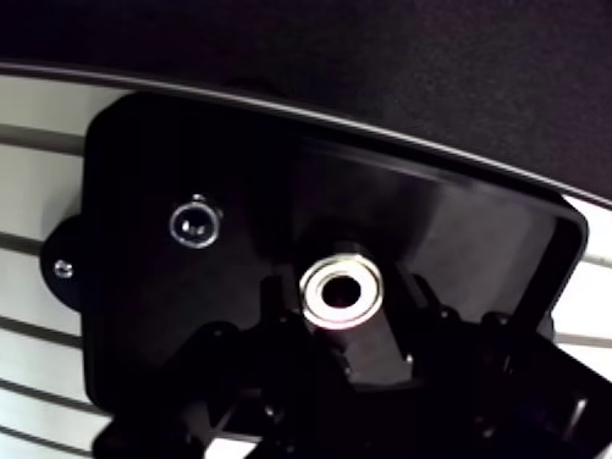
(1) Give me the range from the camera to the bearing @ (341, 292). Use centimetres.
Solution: Roughly 18.3 centimetres.
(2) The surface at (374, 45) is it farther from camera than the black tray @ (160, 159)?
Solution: Yep.
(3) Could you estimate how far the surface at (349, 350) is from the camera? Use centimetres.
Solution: Roughly 20.6 centimetres.
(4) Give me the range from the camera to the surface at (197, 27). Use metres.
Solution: Roughly 1.007 metres.
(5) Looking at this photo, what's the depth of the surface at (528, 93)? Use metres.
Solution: Roughly 1.122 metres.
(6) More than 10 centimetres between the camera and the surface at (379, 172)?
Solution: Yep.
